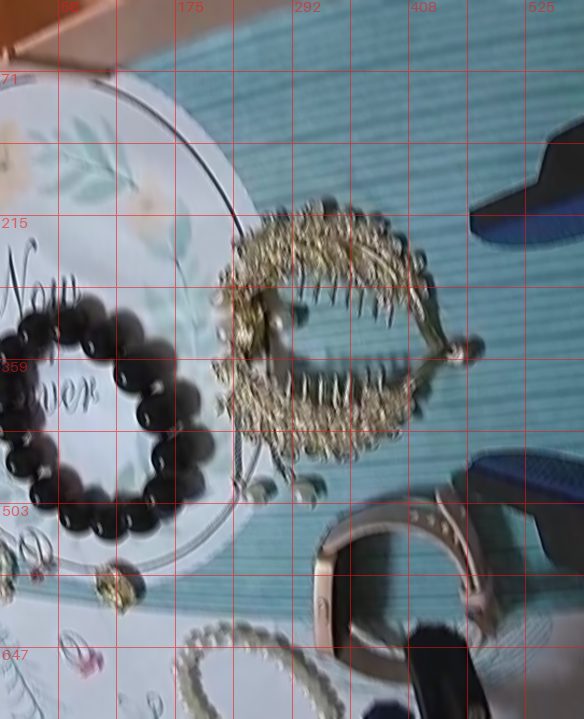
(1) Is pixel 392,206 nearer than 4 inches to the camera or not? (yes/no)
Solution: No.
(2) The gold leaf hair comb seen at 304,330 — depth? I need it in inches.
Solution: Approx. 8.0 inches.
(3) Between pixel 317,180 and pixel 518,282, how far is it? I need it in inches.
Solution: Approx. 2.6 inches.
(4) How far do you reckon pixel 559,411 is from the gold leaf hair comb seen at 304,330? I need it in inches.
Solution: Approx. 3.2 inches.
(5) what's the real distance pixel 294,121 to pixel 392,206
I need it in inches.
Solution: Approx. 1.5 inches.
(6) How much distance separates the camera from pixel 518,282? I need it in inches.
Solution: Approx. 7.0 inches.
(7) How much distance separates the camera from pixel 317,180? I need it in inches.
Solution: Approx. 7.5 inches.
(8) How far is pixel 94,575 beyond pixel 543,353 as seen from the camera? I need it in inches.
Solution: Approx. 3.2 inches.
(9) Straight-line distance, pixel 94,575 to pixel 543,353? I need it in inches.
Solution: Approx. 7.9 inches.
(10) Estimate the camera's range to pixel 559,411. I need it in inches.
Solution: Approx. 7.2 inches.
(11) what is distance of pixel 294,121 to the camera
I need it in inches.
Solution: Approx. 7.4 inches.
